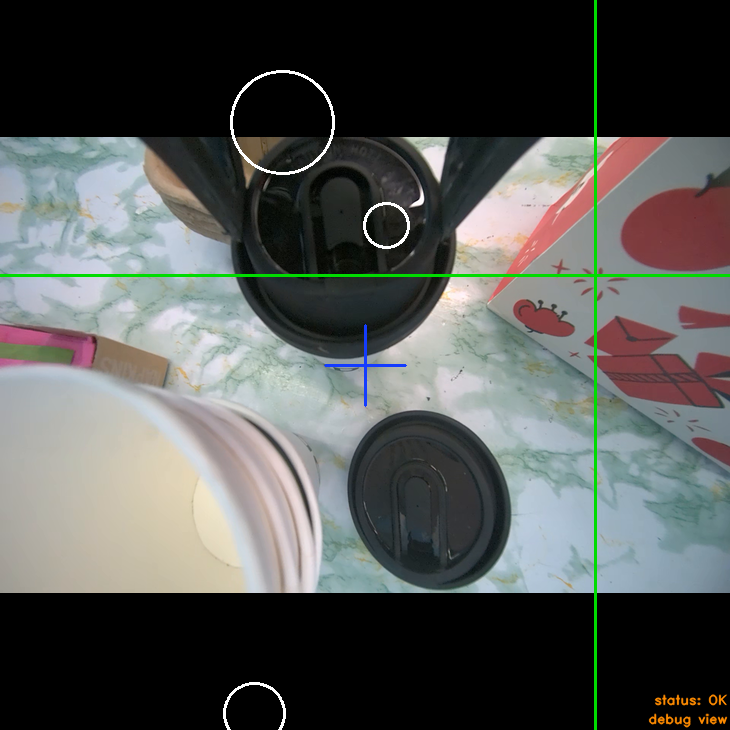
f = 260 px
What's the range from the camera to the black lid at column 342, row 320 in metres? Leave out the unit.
0.089
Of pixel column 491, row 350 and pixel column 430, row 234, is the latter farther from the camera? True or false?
False
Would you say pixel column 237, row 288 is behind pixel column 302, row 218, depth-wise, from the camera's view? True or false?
True
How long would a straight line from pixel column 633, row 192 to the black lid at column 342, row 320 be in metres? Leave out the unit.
0.128
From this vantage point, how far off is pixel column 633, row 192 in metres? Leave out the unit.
0.102
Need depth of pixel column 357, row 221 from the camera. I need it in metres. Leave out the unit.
0.086
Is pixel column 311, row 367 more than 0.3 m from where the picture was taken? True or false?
False
